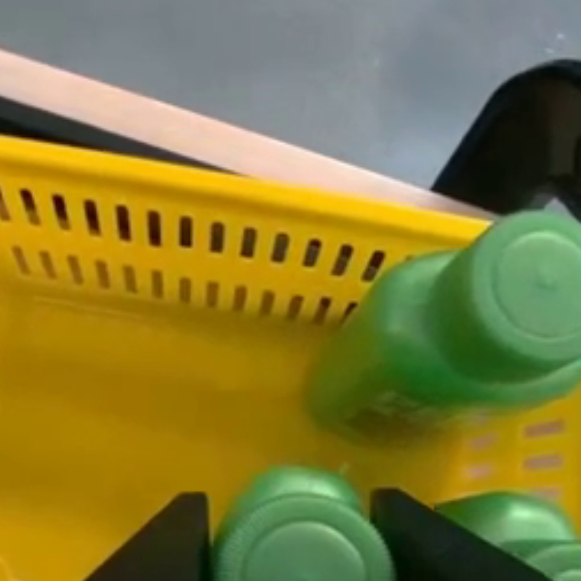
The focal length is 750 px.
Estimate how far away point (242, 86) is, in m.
1.189
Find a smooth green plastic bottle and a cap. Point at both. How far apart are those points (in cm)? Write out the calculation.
Smooth green plastic bottle: pixel (517, 520), depth ≈ 10.9 cm
Cap: pixel (527, 297), depth ≈ 10.4 cm
Offset in the image plane ≈ 3.2 cm
Depth offset = 10.9 − 10.4 = 0.5 cm
Distance = √(offset in the image plane² + depth offset²) = √(3.2² + 0.5²) = 3.2 cm
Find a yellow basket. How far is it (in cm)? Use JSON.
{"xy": [93, 299], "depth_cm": 19.8}
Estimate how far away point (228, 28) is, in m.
1.209
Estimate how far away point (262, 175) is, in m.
0.206
